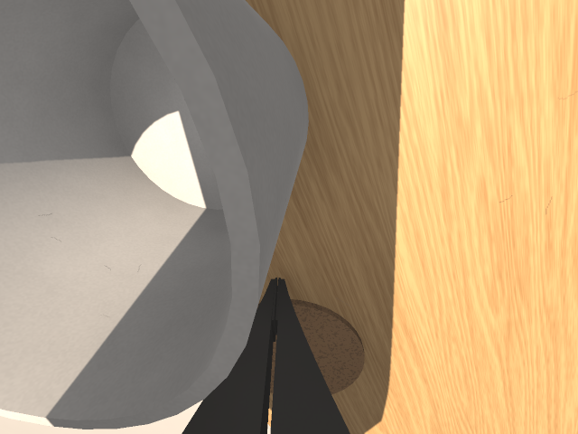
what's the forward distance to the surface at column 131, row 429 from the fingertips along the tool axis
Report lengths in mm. 23 millimeters
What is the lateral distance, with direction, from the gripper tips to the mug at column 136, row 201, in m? Left: 0.059 meters
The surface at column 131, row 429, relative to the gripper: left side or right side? Left
